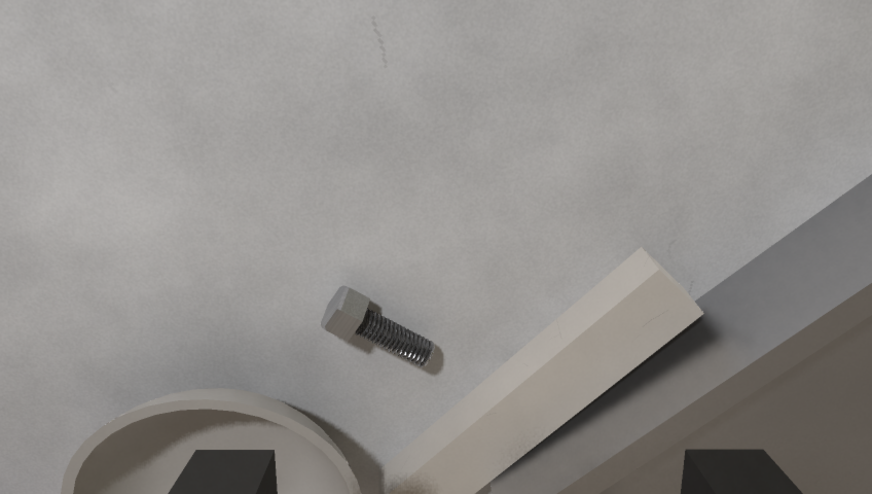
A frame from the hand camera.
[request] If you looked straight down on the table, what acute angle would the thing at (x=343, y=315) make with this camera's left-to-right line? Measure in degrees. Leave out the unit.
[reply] 34
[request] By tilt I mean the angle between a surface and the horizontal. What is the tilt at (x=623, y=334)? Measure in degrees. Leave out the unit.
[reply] 0
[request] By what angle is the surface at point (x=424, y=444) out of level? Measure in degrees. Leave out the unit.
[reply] 90
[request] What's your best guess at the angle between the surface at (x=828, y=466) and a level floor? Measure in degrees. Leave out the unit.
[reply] 0
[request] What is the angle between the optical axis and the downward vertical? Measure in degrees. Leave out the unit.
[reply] 27
